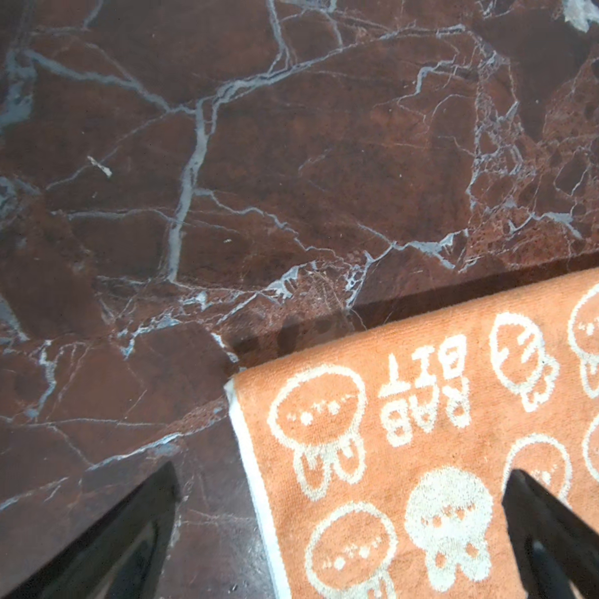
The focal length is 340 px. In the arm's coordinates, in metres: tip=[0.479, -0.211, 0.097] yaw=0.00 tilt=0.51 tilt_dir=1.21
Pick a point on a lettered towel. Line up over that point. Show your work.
Lettered towel: pixel (389, 425)
Going straight down, the gripper lands at: (307, 411)
Offset right in the picture ≈ 0.043 m
Offset up in the picture ≈ -0.011 m
Picture right, in the arm's axes = (cos(yaw), sin(yaw)) = (cos(0.00), sin(0.00)) = (1.000, 0.000)
Picture up, in the arm's axes = (-sin(yaw), cos(yaw)) = (0.000, 1.000)
Move = offset right × picture right + offset up × picture up = 0.043 × (1.000, 0.000) + (-0.011) × (0.000, 1.000) = (0.043, -0.011) m
Goal = tip + move = (0.479, -0.211) + (0.043, -0.011) = (0.522, -0.222) m
Length of the move = √(0.043² + (-0.011)²) = 0.044 m
Lined up already (within 0.02 m)? 0.044 ≥ 0.02, so no
